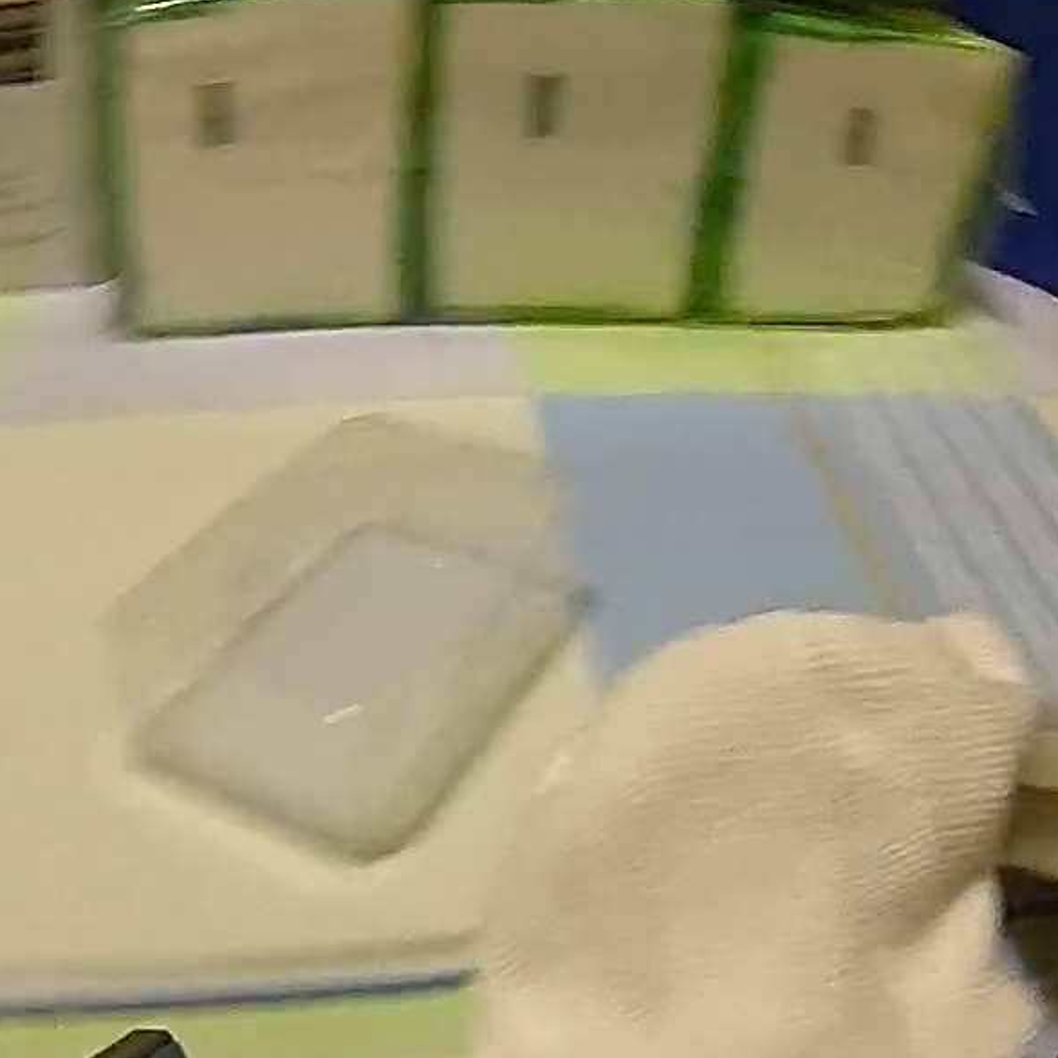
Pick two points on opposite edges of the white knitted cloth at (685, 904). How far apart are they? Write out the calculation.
Real size ≈ 7.4 cm
Edges: (491, 900), (997, 913)
Size in the image = sqrt((997 - 491)^2 + (913 - 900)^2) = 506 px
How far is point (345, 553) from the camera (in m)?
0.281
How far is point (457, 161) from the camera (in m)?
0.333
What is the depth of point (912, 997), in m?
0.187
